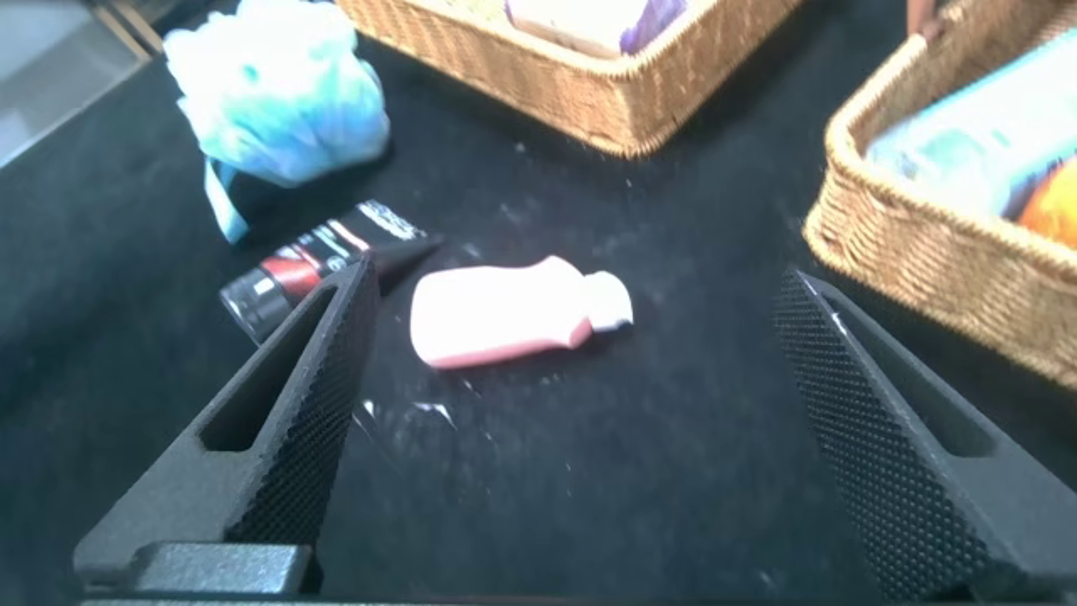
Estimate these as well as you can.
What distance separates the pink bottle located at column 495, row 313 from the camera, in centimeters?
28.7 cm
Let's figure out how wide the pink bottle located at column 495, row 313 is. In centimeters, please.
4.9 cm
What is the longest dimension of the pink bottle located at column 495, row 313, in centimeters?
11.8 cm
